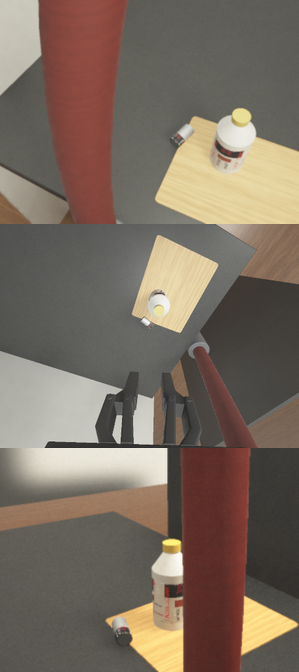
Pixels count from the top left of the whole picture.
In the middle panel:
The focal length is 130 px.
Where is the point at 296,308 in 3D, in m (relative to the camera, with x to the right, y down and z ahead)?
(0.574, -0.107, 0.514)

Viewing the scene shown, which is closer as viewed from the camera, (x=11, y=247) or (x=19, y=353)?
(x=11, y=247)

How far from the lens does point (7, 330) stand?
59.5 centimetres

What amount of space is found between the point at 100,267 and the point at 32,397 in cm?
58.4

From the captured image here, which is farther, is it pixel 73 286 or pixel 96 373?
pixel 96 373

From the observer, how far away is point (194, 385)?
36.55 inches

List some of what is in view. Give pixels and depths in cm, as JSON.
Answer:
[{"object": "bottle", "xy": [158, 303], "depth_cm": 37.4}, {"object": "battery", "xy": [146, 322], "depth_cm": 51.3}]

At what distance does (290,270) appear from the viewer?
1.089 meters

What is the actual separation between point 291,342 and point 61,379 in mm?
997

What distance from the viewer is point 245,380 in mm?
588

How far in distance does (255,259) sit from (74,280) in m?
1.315

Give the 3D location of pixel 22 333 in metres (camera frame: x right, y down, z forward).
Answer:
(-0.564, -0.008, 0.597)

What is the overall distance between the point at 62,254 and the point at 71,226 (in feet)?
0.278

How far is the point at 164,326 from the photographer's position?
0.545 m

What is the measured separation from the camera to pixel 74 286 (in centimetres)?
49.1

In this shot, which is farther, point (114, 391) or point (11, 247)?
point (114, 391)

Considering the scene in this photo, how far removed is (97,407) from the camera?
24.11 inches

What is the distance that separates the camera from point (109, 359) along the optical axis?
2.118 ft
